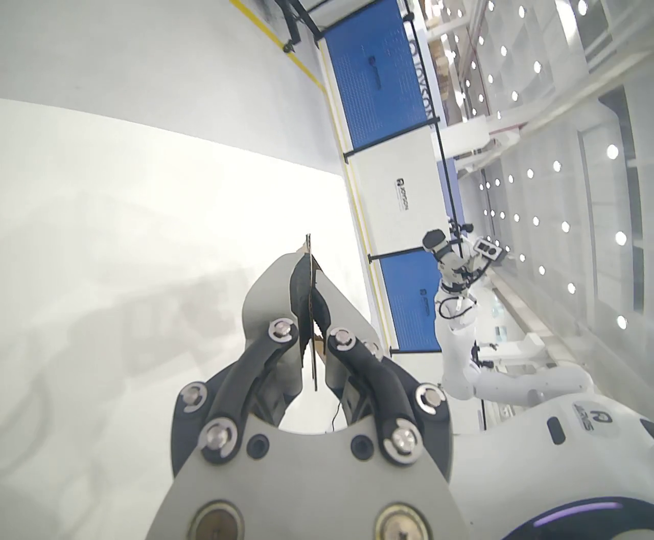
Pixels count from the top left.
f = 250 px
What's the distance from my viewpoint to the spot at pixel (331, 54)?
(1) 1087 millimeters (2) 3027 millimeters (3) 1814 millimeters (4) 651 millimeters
2
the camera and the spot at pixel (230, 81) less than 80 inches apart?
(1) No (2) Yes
2
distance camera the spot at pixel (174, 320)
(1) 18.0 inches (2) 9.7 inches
2
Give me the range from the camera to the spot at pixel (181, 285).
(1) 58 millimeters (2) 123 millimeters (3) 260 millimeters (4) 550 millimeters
3
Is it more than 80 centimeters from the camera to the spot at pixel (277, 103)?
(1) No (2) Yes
2
